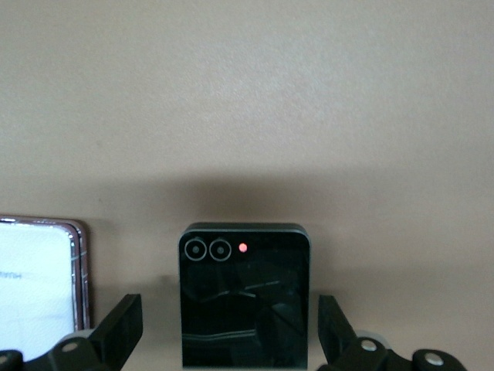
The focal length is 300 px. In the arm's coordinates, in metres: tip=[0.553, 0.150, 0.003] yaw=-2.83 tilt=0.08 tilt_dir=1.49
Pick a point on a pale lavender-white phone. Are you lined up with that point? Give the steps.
Pale lavender-white phone: at (38, 278)
Spot straight below the gripper: (230, 302)
Gap right in the image ≈ -0.105 m
Gap up in the image ≈ 0.015 m
Image right, in the arm's axes = (cos(yaw), sin(yaw)) = (cos(-2.83), sin(-2.83)) = (-0.952, -0.307)
Image up, in the arm's axes = (-sin(yaw), cos(yaw)) = (0.307, -0.952)
Move = gap right * image right + gap up * image up = -0.105 * (-0.952, -0.307) + 0.015 * (0.307, -0.952) = (0.105, 0.018) m
New position = tip + move = (0.553, 0.150) + (0.105, 0.018) = (0.658, 0.168) m
Distance to move = sqrt(0.105^2 + 0.018^2) = 0.107 m
Lined up (within 0.02 m)? 0.107 >= 0.02, so no
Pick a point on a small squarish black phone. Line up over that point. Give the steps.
Small squarish black phone: at (245, 297)
Spot straight below the gripper: (230, 302)
Gap right in the image ≈ 0.008 m
Gap up in the image ≈ 0.005 m
Image right, in the arm's axes = (cos(yaw), sin(yaw)) = (cos(-2.83), sin(-2.83)) = (-0.952, -0.307)
Image up, in the arm's axes = (-sin(yaw), cos(yaw)) = (0.307, -0.952)
Move = gap right * image right + gap up * image up = 0.008 * (-0.952, -0.307) + 0.005 * (0.307, -0.952) = (-0.006, -0.007) m
New position = tip + move = (0.553, 0.150) + (-0.006, -0.007) = (0.547, 0.143) m
Distance to move = sqrt((-0.006)^2 + (-0.007)^2) = 0.009 m
Lined up before moving (within 0.02 m)? 0.009 < 0.02, so yes
